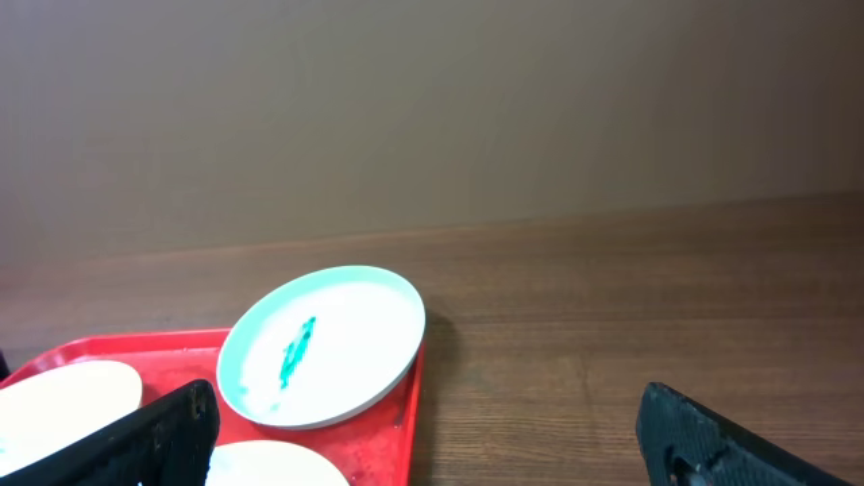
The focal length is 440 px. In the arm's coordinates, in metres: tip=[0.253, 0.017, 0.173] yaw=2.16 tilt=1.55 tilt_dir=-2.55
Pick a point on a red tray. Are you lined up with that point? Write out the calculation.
Red tray: at (367, 444)
Where the gripper would land if it went straight down: below the picture
Offset right in the picture ~ -0.068 m
Offset up in the picture ~ 0.143 m
Picture right, in the arm's axes = (cos(yaw), sin(yaw)) = (cos(2.16), sin(2.16)) = (-0.556, 0.831)
Picture up, in the arm's axes = (-sin(yaw), cos(yaw)) = (-0.831, -0.556)
Move = offset right * picture right + offset up * picture up = -0.068 * (-0.556, 0.831) + 0.143 * (-0.831, -0.556) = (-0.081, -0.136) m
Goal = tip + move = (0.253, 0.017) + (-0.081, -0.136) = (0.172, -0.119) m
Length of the move = sqrt((-0.081)**2 + (-0.136)**2) = 0.158 m
Lined up (within 0.02 m)? 0.158 >= 0.02, so no
